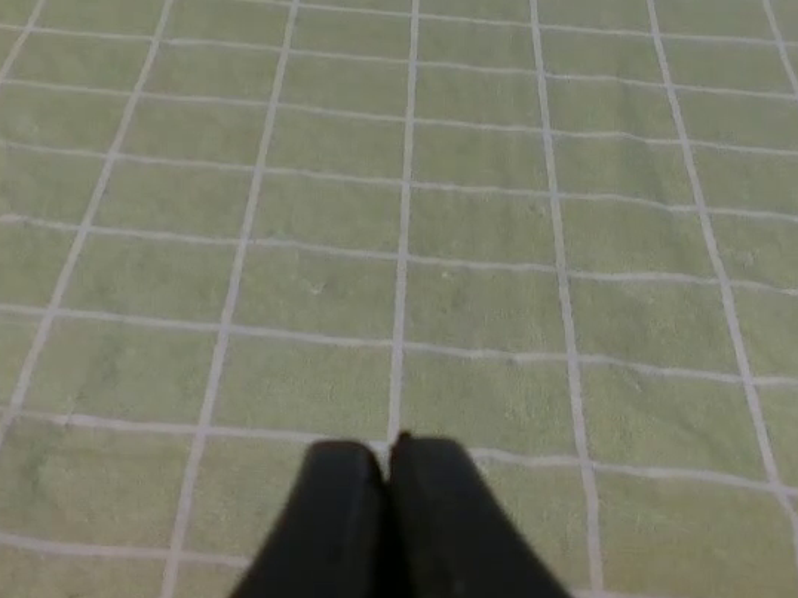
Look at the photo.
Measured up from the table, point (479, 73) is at 0.0 in.
